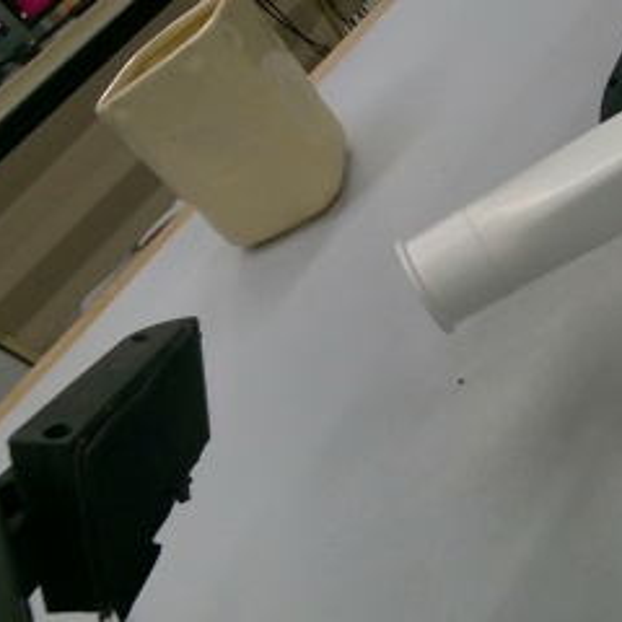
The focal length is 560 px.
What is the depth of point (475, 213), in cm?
13.0
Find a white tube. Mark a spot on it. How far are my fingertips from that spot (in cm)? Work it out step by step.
Where the fingertips would meet: at (422, 348), depth ≈ 11.4 cm
White tube: at (589, 193), depth ≈ 12.3 cm
Forward = object depth − fingertip depth = 12.3 − 11.4 = 0.9 cm
Right of the fingertips ≈ 3.7 cm
Down from the fingertips ≈ -3.3 cm
Total distance = √(forward² + right² + down²) = √(0.9² + 3.7² + (-3.3)²) = 5.0 cm
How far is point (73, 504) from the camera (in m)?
0.063
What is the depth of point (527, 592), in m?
0.140
